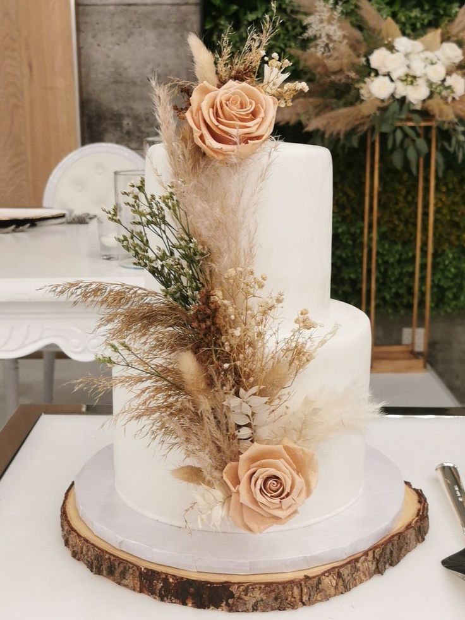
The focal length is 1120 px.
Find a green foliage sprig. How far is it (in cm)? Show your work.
Pixel: (170, 237)
Opposite edges: (129, 184), (196, 301)
Size in the image = √((196 − 129)² + (301 − 184)²) = 135 px
Real size ≈ 11.1 cm
Distance from the camera = focal length × real size ÷ size in the image = 1120 × 11.1 ÷ 135 = 92.1 cm
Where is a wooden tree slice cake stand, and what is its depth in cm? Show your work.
Pixel: (243, 586)
Opposite edges: (76, 558), (422, 540)
Size in the image = √((422 − 76)² + (558 − 540)²) = 346 px
Real size ≈ 28.7 cm
Distance from the camera = focal length × real size ÷ size in the image = 1120 × 28.7 ÷ 346 = 92.9 cm
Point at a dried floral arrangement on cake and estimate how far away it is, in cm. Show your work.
Pixel: (219, 301)
Opposite edges: (193, 35), (238, 524)
Size in the image = √((238 − 193)² + (524 − 35)²) = 491 px
Real size ≈ 39.8 cm
Distance from the camera = focal length × real size ÷ size in the image = 1120 × 39.8 ÷ 491 = 90.8 cm
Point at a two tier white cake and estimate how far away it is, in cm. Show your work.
Pixel: (328, 370)
Opposite edges: (227, 528), (322, 149)
Size in the image = √((322 − 227)² + (528 − 149)²) = 391 px
Real size ≈ 34.5 cm
Distance from the camera = focal length × real size ÷ size in the image = 1120 × 34.5 ÷ 391 = 98.8 cm
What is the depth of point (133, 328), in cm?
92.4
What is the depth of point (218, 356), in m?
0.897
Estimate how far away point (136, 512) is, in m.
1.013
